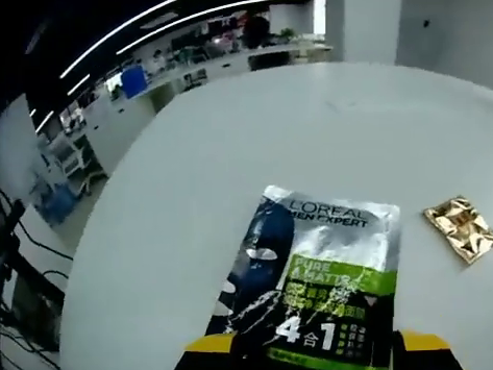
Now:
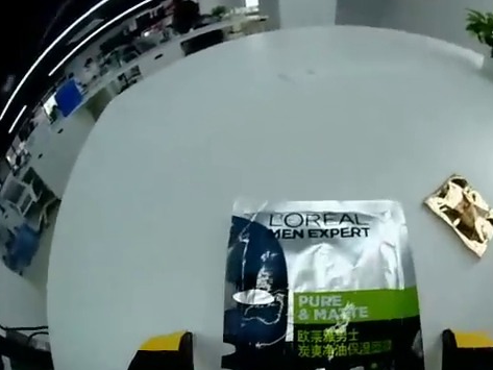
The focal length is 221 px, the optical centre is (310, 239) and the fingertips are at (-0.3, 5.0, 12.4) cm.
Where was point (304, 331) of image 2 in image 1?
[292, 284]
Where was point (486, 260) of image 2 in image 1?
[477, 270]
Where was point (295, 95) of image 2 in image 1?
[337, 119]
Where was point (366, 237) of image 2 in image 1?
[362, 227]
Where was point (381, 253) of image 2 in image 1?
[372, 241]
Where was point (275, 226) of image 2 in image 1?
[293, 209]
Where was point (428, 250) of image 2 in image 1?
[419, 251]
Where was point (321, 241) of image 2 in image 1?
[325, 224]
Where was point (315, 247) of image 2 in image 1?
[319, 228]
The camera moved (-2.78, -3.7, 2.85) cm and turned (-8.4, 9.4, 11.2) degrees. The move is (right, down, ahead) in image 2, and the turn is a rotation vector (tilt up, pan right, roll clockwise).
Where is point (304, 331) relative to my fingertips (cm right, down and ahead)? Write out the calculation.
Match in image 1: (292, 284)
Lens distortion: small
Corrected for the turn = (292, 284) rotated by (8.4, -9.4, -11.2) degrees = (262, 258)
Shift in y = 258 - 331 = -73 px
Pixels from centre = 258 - 239 = 19 px
Depth = (focal length * move down - pixels from centre * move ahead) / shift = (221 * (-3.7) - 19 * 2.85) / (-73) = (-817.7 - 54.15) / (-73) = -871.85 / (-73) = 11.9 cm
Right of the camera ≈ -0.4 cm
Down from the camera ≈ 5.2 cm
Offset = (right, down, depth) - fingertips = (-0.4, 5.2, 11.9) - (-0.3, 5.0, 12.4) = (-0.1, 0.2, -0.5) cm
Between the fingers? yes
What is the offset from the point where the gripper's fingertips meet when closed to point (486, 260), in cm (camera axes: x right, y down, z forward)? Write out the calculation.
Match in image 1: (477, 270)
Lens distortion: too large to triangulate
Estimated depth ≈ 13.2 cm
Right of the camera ≈ 13.7 cm
Down from the camera ≈ 1.6 cm
Offset = (right, down, depth) - fingertips = (13.7, 1.6, 13.2) - (-0.3, 5.0, 12.4) = (14.0, -3.4, 0.8) cm
Between the fingers? no
